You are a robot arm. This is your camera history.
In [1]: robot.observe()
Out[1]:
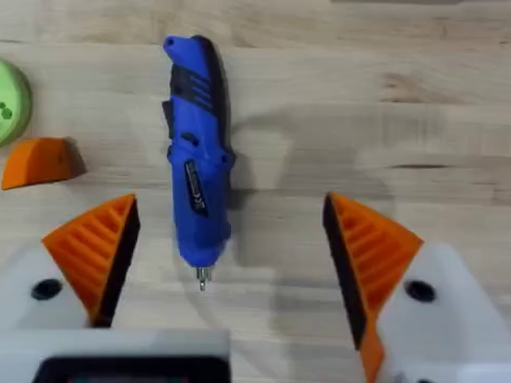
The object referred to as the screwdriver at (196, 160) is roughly 7.8 inches long.
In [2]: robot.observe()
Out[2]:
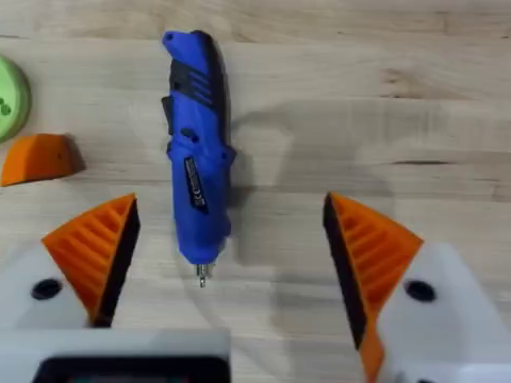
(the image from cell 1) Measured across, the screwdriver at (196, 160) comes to 2.2 inches.
